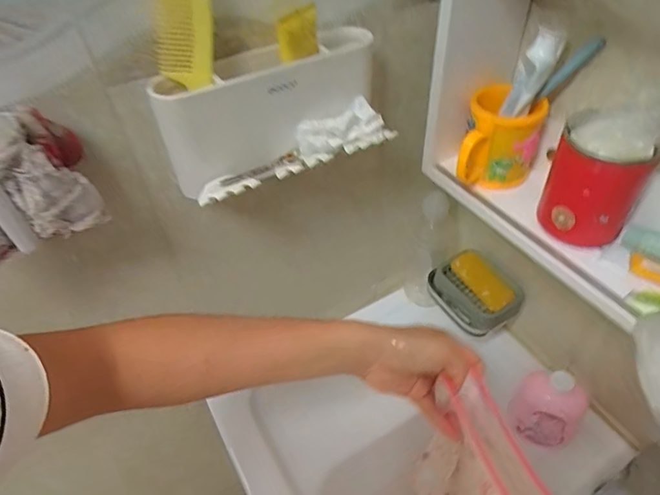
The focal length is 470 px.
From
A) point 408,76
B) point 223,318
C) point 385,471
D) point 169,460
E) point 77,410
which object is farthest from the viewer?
point 169,460

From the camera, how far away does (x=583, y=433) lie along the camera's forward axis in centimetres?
67.9

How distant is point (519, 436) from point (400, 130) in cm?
46.9

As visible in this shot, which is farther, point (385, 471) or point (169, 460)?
point (169, 460)

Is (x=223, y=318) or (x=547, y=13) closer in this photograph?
(x=223, y=318)

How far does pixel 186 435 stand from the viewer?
0.801 metres

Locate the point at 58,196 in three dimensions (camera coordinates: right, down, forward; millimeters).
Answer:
(-215, -41, 369)

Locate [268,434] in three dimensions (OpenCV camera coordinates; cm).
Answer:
(-8.7, 26.3, 65.7)

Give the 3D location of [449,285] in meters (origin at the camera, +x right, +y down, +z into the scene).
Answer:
(0.190, 0.061, 0.740)

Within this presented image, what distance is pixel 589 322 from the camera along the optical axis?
64.3 cm

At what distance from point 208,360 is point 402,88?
0.402 m

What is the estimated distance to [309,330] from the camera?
418mm

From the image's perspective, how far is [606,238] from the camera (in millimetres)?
474

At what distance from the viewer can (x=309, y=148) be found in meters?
0.481

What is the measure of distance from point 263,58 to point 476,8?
0.230m

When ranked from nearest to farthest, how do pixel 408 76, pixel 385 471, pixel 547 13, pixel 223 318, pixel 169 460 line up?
pixel 223 318 → pixel 547 13 → pixel 408 76 → pixel 385 471 → pixel 169 460

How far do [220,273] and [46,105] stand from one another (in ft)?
0.939

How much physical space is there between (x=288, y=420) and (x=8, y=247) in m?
0.436

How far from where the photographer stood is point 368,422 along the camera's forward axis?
709mm

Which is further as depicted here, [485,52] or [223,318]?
[485,52]

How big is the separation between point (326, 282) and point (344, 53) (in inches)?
14.85

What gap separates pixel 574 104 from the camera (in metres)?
0.525

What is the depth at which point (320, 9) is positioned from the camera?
46.3cm
